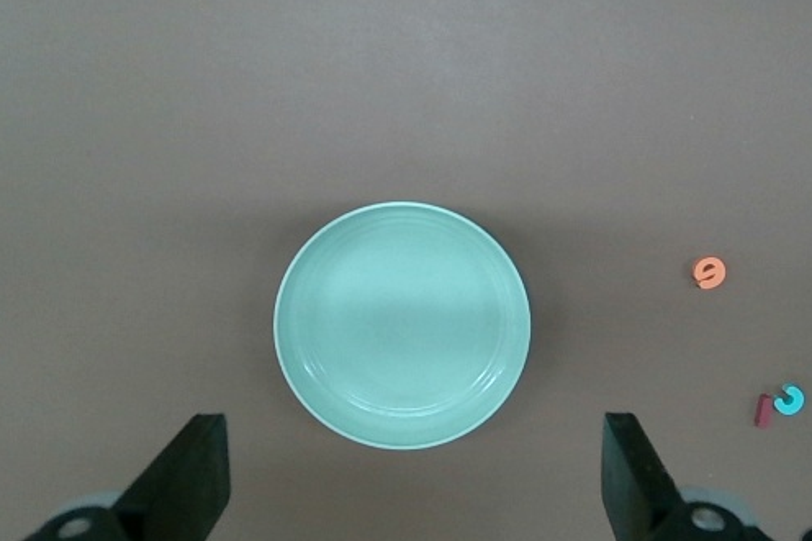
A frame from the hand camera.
Looking at the picture, what's the actual width of the green plate (metres)? Tell me briefly.
That'd be about 0.198 m.
